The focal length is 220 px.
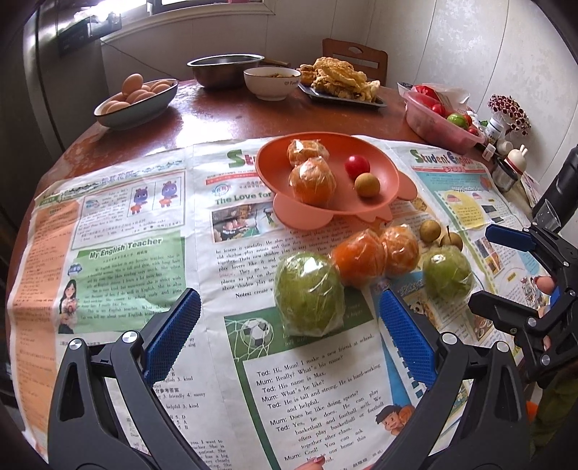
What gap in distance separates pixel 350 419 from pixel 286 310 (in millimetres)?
89

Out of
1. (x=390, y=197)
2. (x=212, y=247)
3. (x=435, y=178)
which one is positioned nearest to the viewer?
(x=212, y=247)

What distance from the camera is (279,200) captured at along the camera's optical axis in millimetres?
174

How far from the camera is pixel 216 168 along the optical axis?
0.225m

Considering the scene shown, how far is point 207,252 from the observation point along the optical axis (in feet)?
0.551

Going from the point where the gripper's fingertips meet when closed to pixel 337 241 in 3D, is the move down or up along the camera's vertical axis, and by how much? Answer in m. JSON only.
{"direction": "up", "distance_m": 0.027}

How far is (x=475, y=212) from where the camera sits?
0.248 metres

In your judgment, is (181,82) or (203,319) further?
(181,82)

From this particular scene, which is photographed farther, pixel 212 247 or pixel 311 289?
pixel 212 247

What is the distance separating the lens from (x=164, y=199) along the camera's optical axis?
7.86 inches

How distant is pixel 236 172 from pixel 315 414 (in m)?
0.226

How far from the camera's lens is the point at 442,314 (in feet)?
0.498

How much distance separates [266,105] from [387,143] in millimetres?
227

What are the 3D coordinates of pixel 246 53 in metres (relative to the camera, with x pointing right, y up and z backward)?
(-0.226, 0.952, -0.889)

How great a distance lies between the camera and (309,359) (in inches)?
5.06

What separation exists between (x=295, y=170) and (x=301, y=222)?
5.3 cm

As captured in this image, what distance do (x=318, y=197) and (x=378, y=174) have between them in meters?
0.104

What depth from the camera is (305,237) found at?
0.187 metres

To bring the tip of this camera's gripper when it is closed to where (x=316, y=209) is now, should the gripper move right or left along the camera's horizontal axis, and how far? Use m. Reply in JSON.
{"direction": "right", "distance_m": 0.022}

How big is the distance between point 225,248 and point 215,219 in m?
0.033

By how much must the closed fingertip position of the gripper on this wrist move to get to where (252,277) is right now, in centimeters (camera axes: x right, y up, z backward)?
(-2.7, 0.2, -3.1)

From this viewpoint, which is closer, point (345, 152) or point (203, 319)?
point (203, 319)

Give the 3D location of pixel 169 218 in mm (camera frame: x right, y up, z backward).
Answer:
(-110, 13, -185)

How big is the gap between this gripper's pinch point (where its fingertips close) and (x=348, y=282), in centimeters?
4.4

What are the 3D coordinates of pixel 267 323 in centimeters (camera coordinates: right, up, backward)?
(-1.4, -6.1, -14.1)

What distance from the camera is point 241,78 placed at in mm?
396

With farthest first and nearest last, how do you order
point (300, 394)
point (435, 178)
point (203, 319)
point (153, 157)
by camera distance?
point (435, 178) > point (153, 157) > point (203, 319) > point (300, 394)
